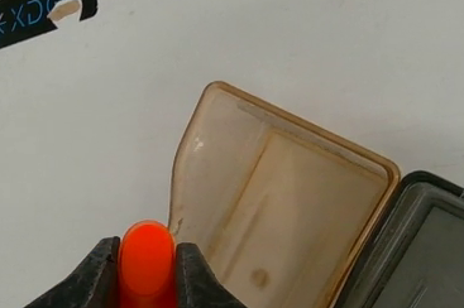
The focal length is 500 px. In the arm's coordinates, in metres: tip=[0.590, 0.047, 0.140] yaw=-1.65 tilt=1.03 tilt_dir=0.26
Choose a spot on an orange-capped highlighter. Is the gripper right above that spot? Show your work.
Orange-capped highlighter: pixel (148, 246)
Where the gripper would land: (271, 242)
Offset right in the picture ≈ 0.008 m, after correcting for the viewing angle (in raw pixels, the point is left of the landing spot)
Offset up in the picture ≈ 0.003 m
Picture right, in the arm's axes = (cos(yaw), sin(yaw)) = (cos(-1.65), sin(-1.65)) = (-0.079, -0.997)
Picture up, in the arm's axes = (-sin(yaw), cos(yaw)) = (0.997, -0.079)
Move = offset right * picture right + offset up * picture up = 0.008 * (-0.079, -0.997) + 0.003 * (0.997, -0.079) = (0.002, -0.008) m
Target = tip + move = (0.590, 0.047) + (0.002, -0.008) = (0.592, 0.039) m
Distance to move = sqrt(0.002^2 + (-0.008)^2) = 0.008 m
Lined up (within 0.02 m)? 0.008 < 0.02, so yes
